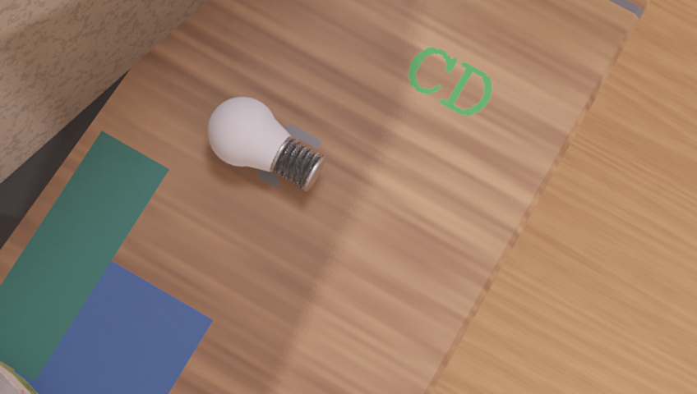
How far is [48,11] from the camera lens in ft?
0.980

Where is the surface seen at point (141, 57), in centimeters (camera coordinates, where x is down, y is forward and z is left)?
(-4.2, 36.4, 6.2)

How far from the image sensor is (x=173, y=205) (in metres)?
0.354

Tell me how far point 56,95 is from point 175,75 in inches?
1.56

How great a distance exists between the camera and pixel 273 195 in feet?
1.164

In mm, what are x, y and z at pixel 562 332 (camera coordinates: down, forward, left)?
(132, 1178, -209)

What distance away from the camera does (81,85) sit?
13.64 inches

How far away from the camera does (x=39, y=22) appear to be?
299 millimetres

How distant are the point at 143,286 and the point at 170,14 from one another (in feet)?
0.263

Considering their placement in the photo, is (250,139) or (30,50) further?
(250,139)

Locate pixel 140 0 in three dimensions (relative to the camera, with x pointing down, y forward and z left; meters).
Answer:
(-0.054, 0.333, 0.057)

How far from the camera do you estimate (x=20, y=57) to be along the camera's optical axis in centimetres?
30.5

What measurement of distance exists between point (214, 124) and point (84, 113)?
4.4 cm

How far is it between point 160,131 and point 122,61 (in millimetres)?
23

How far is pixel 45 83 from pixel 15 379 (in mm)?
80

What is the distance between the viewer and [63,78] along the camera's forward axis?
0.334 meters

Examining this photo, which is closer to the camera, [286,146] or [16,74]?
[16,74]

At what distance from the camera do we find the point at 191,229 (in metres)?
0.352

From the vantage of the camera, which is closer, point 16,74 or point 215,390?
point 16,74

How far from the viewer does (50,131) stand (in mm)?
354

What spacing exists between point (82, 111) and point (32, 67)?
0.046m
